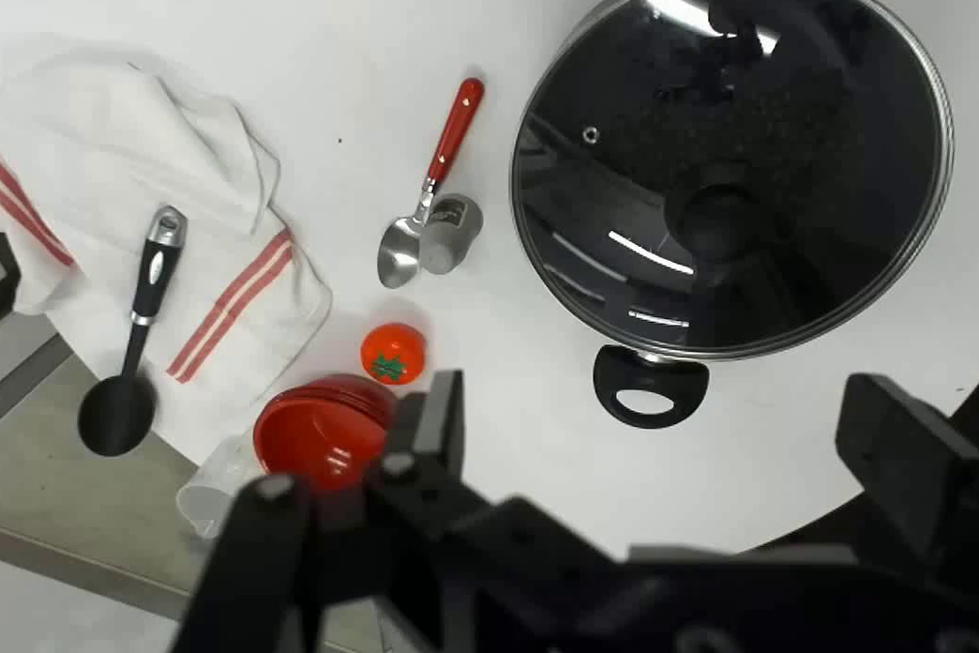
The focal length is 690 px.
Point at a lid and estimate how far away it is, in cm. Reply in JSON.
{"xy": [791, 139], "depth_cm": 47.1}
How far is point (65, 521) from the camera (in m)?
2.427
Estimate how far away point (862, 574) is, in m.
0.095
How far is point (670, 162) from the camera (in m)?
0.500
